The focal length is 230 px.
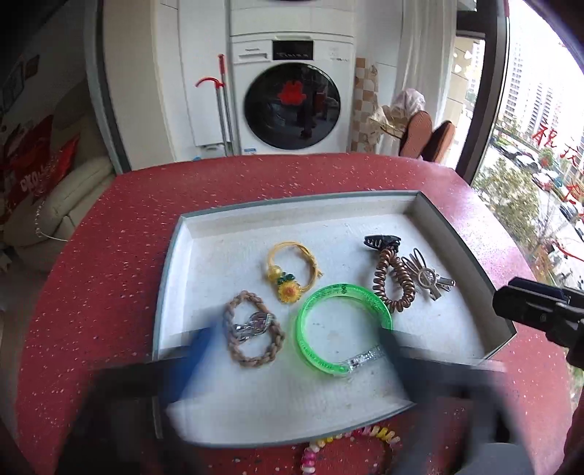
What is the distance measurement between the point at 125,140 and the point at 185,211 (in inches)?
35.39

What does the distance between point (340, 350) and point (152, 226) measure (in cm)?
27.4

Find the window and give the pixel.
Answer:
(529, 175)

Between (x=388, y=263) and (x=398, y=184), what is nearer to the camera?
(x=388, y=263)

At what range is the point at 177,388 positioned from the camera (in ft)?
0.21

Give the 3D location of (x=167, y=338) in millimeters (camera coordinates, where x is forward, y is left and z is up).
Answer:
(139, 94, -66)

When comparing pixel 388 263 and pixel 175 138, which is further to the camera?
pixel 175 138

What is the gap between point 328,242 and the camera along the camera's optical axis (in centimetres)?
23.6

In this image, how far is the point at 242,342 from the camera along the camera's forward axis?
16.4cm

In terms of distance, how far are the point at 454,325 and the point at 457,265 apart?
0.07 m

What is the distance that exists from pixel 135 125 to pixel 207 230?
3.029 feet

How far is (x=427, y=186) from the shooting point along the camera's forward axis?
0.34m

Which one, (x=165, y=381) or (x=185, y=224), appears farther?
(x=185, y=224)

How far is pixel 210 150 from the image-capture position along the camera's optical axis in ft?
3.84

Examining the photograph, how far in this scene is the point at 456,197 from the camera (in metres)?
0.32

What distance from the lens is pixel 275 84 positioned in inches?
34.80

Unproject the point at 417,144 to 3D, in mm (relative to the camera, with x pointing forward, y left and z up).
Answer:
(723, -486, 418)

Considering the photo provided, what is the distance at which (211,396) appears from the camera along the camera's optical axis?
0.439ft
